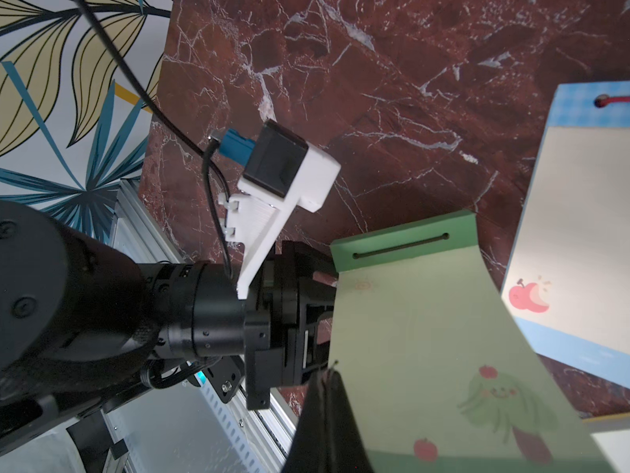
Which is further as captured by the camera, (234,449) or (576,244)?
(234,449)

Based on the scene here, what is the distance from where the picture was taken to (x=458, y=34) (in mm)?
175

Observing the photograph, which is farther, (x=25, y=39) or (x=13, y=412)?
(x=25, y=39)

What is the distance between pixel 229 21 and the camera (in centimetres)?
29.7

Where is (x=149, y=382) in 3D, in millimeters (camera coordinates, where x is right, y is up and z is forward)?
(-175, -145, 290)

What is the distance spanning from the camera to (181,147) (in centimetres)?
38.1

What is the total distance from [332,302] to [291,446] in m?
0.10

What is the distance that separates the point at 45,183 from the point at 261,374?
0.51 m

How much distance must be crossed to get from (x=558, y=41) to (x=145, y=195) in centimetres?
53.0

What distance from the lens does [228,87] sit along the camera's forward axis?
31.1 cm

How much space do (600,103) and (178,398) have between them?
594 millimetres

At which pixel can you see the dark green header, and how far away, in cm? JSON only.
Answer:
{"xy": [402, 241], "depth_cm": 17.4}

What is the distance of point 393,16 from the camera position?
19.8 cm

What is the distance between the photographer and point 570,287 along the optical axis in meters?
0.15

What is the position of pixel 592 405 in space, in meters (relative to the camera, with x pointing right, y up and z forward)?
(0.170, -0.096, 0.158)

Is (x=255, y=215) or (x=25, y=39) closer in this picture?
(x=255, y=215)

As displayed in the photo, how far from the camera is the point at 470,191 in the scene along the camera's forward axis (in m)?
0.18

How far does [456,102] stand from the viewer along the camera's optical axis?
0.592ft
